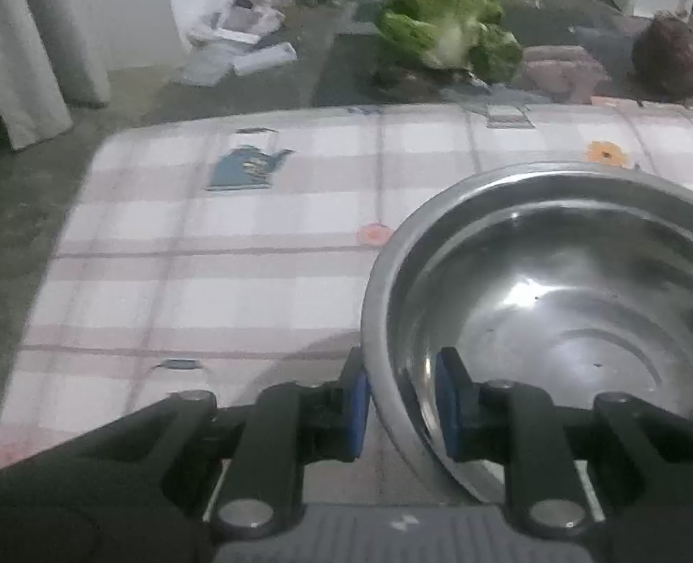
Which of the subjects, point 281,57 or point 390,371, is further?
point 281,57

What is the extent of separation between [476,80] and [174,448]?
55.7 centimetres

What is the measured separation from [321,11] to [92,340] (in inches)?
63.61

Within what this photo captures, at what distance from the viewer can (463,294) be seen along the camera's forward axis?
0.18 m

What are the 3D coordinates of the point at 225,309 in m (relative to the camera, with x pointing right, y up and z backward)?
(-0.078, -0.018, -0.333)

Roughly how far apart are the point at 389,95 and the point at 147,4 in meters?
1.25

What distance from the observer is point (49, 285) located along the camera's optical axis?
36.2 cm

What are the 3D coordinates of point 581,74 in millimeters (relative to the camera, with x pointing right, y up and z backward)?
(280, 247, -553)

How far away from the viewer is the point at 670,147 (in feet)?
1.26

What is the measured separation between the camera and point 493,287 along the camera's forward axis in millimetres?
187

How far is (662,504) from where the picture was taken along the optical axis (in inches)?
2.16

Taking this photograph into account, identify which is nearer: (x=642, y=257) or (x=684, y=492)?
(x=684, y=492)

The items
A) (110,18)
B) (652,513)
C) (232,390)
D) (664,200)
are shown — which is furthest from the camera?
(110,18)

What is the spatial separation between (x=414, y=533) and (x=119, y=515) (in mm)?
38

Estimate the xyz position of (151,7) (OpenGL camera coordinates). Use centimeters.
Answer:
(-62.6, 82.3, -139.1)

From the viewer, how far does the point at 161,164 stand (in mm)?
428

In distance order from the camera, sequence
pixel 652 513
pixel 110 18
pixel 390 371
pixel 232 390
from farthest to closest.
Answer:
pixel 110 18, pixel 232 390, pixel 390 371, pixel 652 513

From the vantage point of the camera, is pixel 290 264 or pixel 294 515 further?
pixel 290 264

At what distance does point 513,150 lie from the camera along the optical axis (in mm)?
395

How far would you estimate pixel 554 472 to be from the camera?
71 millimetres

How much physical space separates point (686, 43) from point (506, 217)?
1.597 feet

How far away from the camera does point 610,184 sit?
0.602 ft

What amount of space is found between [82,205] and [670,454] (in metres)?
0.45
